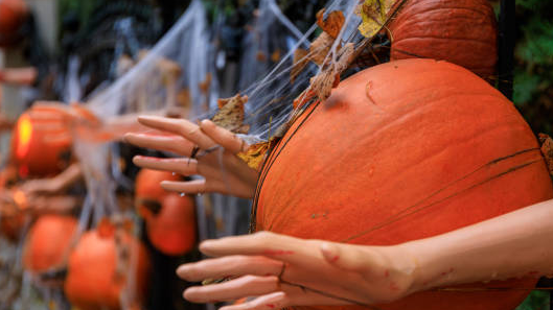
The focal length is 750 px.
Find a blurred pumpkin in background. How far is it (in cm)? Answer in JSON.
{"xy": [105, 272], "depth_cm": 163.1}
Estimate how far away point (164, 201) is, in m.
1.530
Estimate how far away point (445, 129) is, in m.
0.602
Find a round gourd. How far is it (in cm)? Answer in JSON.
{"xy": [404, 191], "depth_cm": 58.4}
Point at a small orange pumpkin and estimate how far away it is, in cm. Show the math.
Position in the image: (445, 25)
Opposite edges: (395, 3), (497, 47)
Size in pixels = sqrt((497 - 395)^2 + (47 - 3)^2) = 111 px
Real size ≈ 10.2 cm
Depth = focal length * real size / size in pixels = 750 * 10.2 / 111 = 68.9 cm
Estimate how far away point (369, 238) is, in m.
0.585
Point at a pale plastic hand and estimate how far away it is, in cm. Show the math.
Position in the image: (295, 273)
Opposite edges: (178, 273), (410, 273)
Size in pixels = 410 - 178 = 232 px
Real size ≈ 16.3 cm
Depth = focal length * real size / size in pixels = 750 * 16.3 / 232 = 52.7 cm
